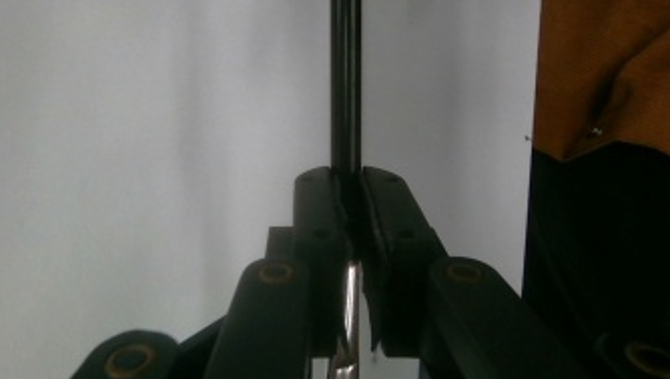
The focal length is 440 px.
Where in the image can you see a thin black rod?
[344,57]

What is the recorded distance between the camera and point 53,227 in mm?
147

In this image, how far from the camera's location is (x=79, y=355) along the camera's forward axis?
146 millimetres

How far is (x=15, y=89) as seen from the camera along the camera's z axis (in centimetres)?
14.7

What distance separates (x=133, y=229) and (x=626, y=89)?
251 millimetres

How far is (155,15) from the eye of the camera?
0.159 m

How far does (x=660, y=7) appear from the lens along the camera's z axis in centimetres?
26.3

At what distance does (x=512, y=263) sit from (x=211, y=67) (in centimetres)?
14.2

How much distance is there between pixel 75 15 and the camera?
15.3 cm

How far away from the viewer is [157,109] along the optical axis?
157mm

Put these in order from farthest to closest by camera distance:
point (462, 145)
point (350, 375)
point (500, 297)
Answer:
point (462, 145)
point (350, 375)
point (500, 297)

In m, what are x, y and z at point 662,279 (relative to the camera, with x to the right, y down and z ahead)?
(0.165, 0.045, 0.231)

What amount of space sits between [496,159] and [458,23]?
6.0 cm

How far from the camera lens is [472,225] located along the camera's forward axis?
0.179 m

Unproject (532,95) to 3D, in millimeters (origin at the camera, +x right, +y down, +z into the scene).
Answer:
(84, -40, 189)

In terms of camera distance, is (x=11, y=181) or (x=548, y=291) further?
(x=548, y=291)

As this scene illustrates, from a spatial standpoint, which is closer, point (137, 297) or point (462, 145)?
point (137, 297)

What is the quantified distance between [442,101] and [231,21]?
3.56 inches
